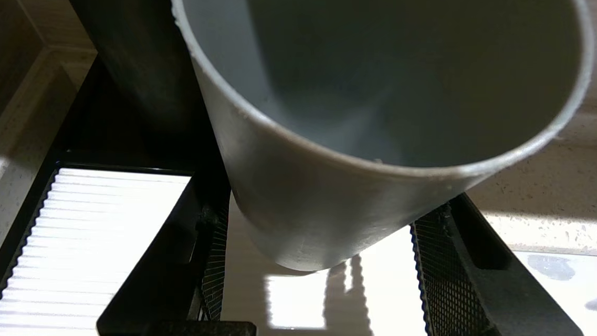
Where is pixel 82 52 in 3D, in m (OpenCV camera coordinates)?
(-0.170, -0.090, 0.266)

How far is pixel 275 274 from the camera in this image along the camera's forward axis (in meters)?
0.165

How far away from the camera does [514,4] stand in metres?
0.076

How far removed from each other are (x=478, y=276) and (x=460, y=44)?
5.9cm

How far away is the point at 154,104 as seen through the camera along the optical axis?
0.563ft

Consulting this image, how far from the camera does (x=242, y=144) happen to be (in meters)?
0.061

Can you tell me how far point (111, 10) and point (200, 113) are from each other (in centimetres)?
6.5

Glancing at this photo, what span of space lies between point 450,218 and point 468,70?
0.131ft

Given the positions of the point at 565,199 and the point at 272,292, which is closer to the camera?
the point at 272,292

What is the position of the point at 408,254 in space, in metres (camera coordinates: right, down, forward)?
(0.058, 0.046, 0.181)

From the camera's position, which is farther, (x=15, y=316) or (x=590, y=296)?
(x=590, y=296)

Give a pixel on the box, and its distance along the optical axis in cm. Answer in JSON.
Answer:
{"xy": [34, 195], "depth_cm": 17.0}

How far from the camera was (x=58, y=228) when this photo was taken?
164 millimetres

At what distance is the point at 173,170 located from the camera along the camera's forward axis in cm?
18.9

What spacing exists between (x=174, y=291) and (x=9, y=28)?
0.256m

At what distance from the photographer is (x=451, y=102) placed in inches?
3.73

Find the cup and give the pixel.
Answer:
(375, 142)

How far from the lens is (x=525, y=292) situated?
76 mm
